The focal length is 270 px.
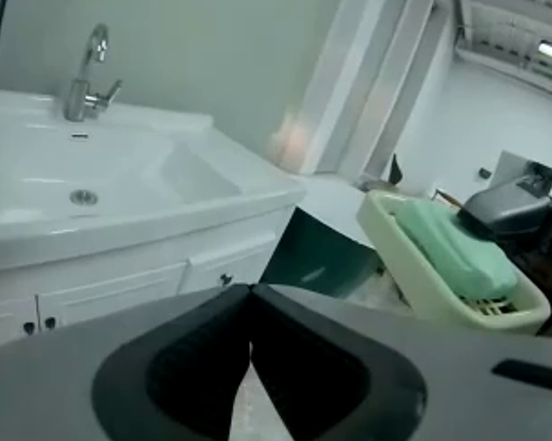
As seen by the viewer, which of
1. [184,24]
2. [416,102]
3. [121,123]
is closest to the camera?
[121,123]

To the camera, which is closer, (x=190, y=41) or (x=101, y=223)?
(x=101, y=223)

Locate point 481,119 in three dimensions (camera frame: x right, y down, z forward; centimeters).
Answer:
(277.4, -118.6, 306.7)

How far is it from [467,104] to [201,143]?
12.493 ft

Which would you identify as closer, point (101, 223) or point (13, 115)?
point (101, 223)

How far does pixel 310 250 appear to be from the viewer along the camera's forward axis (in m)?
1.037

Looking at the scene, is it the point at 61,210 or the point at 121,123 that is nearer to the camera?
the point at 61,210

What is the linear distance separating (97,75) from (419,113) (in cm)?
325.9

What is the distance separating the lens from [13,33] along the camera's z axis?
0.427 m

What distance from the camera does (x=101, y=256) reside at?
14.92 inches

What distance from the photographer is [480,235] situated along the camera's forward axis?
131mm

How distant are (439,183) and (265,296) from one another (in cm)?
420.4

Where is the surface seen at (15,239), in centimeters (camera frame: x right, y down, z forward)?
(-29.5, 4.0, 24.3)

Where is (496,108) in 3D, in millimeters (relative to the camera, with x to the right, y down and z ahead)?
(2952, -1294, 2932)

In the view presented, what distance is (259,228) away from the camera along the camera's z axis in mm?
713

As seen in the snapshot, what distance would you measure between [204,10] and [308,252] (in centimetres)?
98.7

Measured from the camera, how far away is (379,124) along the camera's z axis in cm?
220.0

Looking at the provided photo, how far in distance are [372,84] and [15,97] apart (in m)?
2.373

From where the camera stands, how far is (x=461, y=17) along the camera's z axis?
228.4cm

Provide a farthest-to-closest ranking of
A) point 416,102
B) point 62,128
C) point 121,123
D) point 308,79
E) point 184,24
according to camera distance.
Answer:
point 416,102
point 308,79
point 184,24
point 121,123
point 62,128

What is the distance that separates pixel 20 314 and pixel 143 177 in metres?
0.491

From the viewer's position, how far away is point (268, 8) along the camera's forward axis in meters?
0.961

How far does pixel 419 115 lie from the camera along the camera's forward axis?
292.9cm
